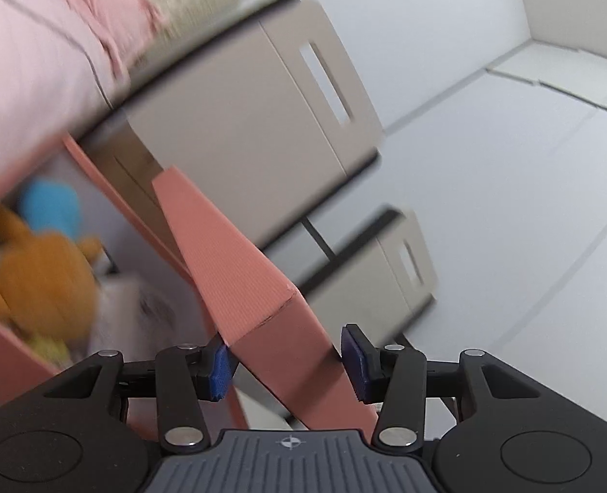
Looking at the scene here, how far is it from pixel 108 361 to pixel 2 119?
7.57 inches

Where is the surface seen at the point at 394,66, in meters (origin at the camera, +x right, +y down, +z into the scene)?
(0.411, -0.799, 1.446)

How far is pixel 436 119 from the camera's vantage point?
1.513 m

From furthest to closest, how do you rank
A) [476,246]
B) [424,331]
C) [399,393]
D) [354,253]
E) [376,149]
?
[476,246]
[424,331]
[354,253]
[376,149]
[399,393]

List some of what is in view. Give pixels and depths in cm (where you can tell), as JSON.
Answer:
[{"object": "salmon-pink box", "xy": [241, 269]}, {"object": "blue plush", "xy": [47, 206], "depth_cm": 30.5}, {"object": "orange plush toy", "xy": [41, 287], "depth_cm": 24.5}]

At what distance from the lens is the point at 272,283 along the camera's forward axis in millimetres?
132

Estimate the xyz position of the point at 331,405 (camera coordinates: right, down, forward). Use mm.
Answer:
(13, 69, 146)

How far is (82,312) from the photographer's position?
0.898 feet

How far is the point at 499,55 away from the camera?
63.36 inches

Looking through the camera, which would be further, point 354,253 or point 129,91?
point 354,253

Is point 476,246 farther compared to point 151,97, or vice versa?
point 476,246

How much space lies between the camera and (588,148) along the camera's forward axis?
966mm

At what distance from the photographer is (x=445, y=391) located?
0.311ft

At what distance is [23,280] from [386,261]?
650 mm

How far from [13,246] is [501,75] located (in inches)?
78.85

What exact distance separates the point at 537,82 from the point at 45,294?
1.918 meters

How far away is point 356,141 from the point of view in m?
0.596

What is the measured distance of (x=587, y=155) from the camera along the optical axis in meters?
0.953
